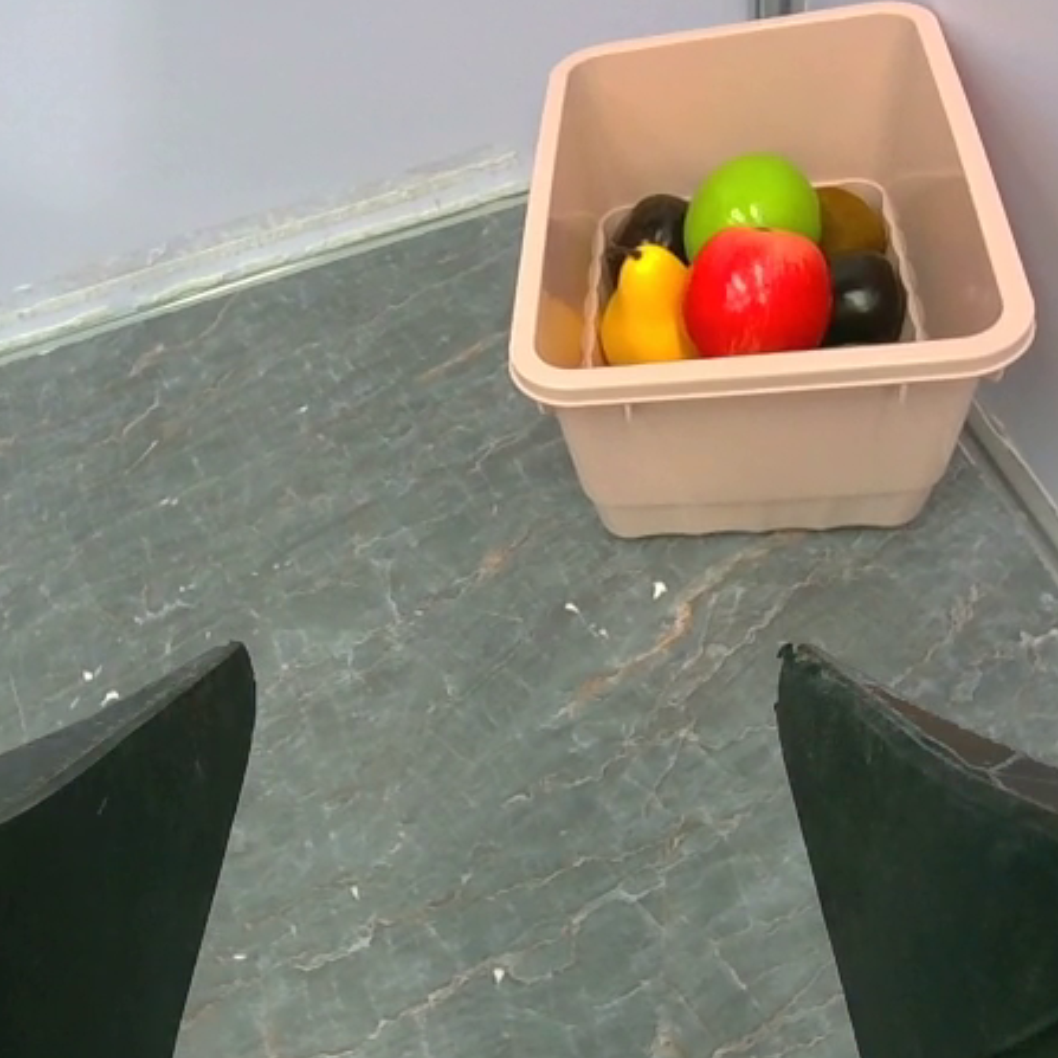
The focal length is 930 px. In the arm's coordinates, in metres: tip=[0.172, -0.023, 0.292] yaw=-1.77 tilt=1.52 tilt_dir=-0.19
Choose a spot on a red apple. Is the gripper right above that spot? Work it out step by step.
Red apple: at (756, 287)
Spot straight below the gripper: (672, 993)
Offset right in the image ≈ 0.081 m
Offset up in the image ≈ 0.306 m
Image right, in the arm's axes = (cos(yaw), sin(yaw)) = (cos(-1.77), sin(-1.77)) = (-0.198, -0.980)
Image up, in the arm's axes = (-sin(yaw), cos(yaw)) = (0.980, -0.198)
Move = offset right × image right + offset up × image up = 0.081 × (-0.198, -0.980) + 0.306 × (0.980, -0.198) = (0.284, -0.140) m
Target = tip + move = (0.172, -0.023) + (0.284, -0.140) = (0.456, -0.163) m
Length of the move = √(0.284² + (-0.140)²) = 0.317 m
Lined up (within 0.02 m)? 0.317 ≥ 0.02, so no
